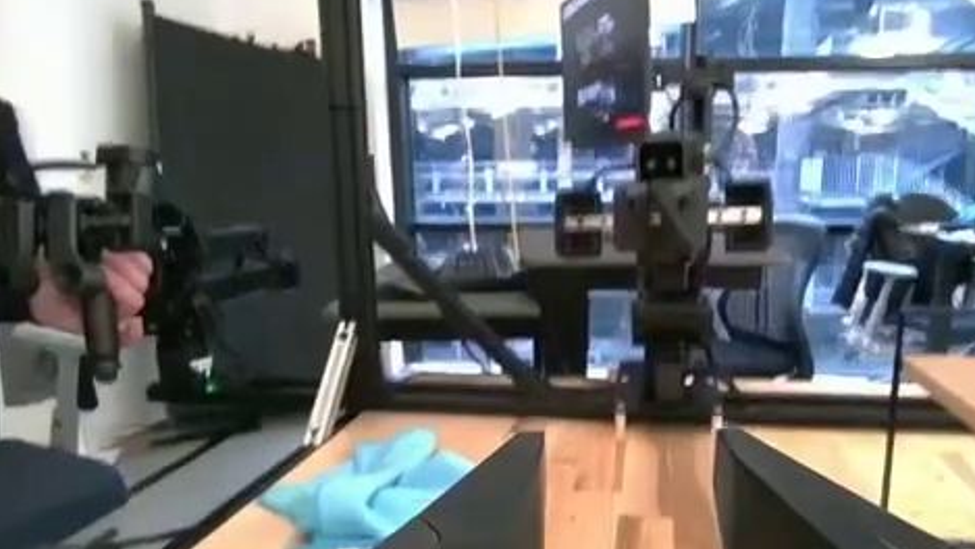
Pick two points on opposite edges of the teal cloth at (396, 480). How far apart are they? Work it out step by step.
True size ≈ 13.0 cm
Endpoints: (298, 528), (453, 453)
Apparent size = √((453 − 298)² + (528 − 453)²) = 172 px
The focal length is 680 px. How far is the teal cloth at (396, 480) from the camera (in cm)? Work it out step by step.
Distance from the camera = focal length × true size ÷ apparent size = 680 × 13.0 ÷ 172 = 51.4 cm
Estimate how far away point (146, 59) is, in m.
2.911
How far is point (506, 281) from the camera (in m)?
1.255
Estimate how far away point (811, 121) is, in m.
3.507
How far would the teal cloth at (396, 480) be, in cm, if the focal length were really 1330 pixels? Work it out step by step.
Distance from the camera = focal length × true size ÷ apparent size = 1330 × 13.0 ÷ 172 = 100.5 cm
